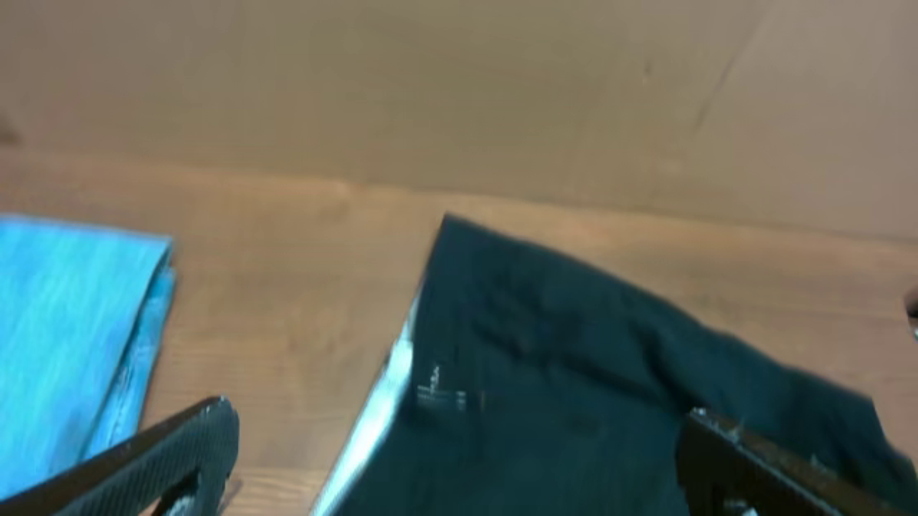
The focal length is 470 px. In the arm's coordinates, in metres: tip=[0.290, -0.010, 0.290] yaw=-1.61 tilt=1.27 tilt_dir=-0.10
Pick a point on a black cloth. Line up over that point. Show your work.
Black cloth: at (581, 364)
Going straight down, the gripper lands: below the picture
Error right in the picture ≈ 0.166 m
Error up in the picture ≈ 0.205 m
Picture right, in the arm's axes = (cos(yaw), sin(yaw)) = (cos(-1.61), sin(-1.61)) = (-0.039, -0.999)
Picture up, in the arm's axes = (-sin(yaw), cos(yaw)) = (0.999, -0.039)
Move = error right × picture right + error up × picture up = 0.166 × (-0.039, -0.999) + 0.205 × (0.999, -0.039) = (0.198, -0.174) m
Goal = tip + move = (0.290, -0.010) + (0.198, -0.174) = (0.488, -0.184) m
Length of the move = √(0.198² + (-0.174)²) = 0.264 m
Lined up before the move (within 0.02 m)? 0.264 ≥ 0.02, so no
